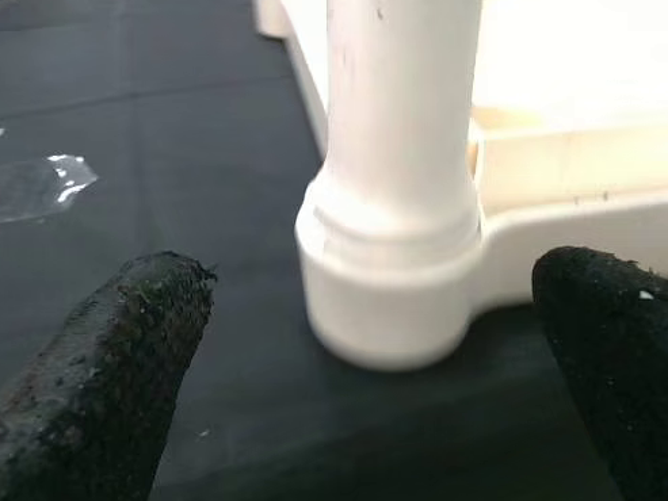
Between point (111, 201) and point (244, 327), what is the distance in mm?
109

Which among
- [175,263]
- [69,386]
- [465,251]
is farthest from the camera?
[465,251]

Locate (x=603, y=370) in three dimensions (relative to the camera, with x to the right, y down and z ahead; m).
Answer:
(0.039, 0.017, 0.080)

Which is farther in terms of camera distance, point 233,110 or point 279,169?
point 233,110

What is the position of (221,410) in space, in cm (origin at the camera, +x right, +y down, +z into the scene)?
(-3.3, 4.7, 16.1)

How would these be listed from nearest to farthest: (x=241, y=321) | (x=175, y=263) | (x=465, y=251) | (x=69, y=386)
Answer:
1. (x=69, y=386)
2. (x=175, y=263)
3. (x=465, y=251)
4. (x=241, y=321)

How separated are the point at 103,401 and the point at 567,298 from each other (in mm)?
71

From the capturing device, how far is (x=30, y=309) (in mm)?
196

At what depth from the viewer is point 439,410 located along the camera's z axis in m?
0.16

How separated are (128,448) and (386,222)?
9.0cm

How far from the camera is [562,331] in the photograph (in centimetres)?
9.2

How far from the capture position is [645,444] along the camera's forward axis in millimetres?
71

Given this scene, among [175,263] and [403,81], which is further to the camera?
[403,81]

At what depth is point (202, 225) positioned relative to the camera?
0.23 metres

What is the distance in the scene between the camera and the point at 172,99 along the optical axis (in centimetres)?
34.1

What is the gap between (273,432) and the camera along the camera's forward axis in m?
0.16

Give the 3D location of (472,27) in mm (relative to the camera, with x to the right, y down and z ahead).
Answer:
(31, -50, 121)

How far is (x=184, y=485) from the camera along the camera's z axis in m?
0.15

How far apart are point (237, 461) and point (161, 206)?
0.13 meters

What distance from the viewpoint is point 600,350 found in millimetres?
81

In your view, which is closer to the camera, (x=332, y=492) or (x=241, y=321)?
(x=332, y=492)

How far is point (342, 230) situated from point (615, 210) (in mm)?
82

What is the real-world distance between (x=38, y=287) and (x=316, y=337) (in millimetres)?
109
